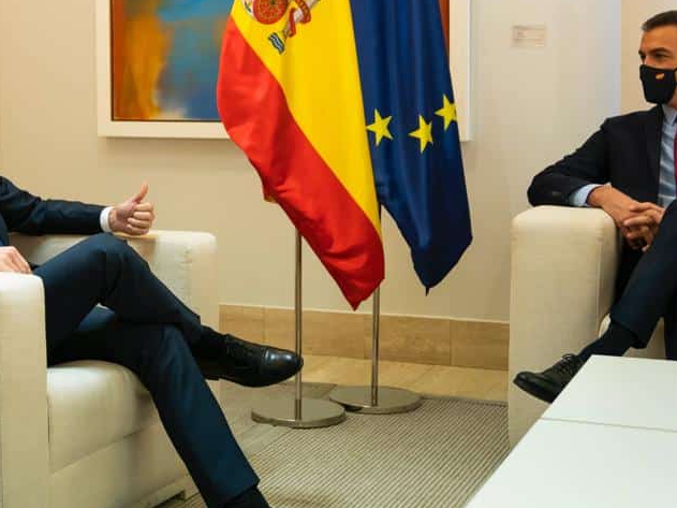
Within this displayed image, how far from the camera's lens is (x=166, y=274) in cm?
312

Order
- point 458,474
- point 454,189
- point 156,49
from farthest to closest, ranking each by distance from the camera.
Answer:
point 156,49 → point 454,189 → point 458,474

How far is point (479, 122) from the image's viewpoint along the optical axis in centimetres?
456

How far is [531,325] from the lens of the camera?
11.0ft

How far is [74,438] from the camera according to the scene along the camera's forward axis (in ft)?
8.42

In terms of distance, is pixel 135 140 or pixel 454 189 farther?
pixel 135 140

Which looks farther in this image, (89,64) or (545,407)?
(89,64)

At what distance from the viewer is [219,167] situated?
4923 millimetres

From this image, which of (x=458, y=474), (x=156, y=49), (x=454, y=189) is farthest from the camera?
(x=156, y=49)

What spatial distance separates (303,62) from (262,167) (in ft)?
1.12

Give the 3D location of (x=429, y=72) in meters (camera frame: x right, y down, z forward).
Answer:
(0.29, -0.57, 3.93)

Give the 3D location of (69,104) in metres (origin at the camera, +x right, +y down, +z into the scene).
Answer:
(-1.12, -0.62, 5.15)

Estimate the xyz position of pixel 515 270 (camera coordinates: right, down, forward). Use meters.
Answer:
(0.48, 0.04, 3.37)

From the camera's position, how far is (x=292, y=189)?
3.63m

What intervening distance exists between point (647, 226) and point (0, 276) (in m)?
1.81

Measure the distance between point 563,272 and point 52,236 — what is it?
1353 millimetres

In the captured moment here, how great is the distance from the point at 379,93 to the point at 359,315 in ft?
3.98

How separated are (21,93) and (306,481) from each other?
2.67m

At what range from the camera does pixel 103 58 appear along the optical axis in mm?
4986

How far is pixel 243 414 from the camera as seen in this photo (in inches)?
155

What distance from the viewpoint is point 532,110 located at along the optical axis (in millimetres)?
4476

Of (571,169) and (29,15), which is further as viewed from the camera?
(29,15)

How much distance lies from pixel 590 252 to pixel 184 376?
1167 millimetres
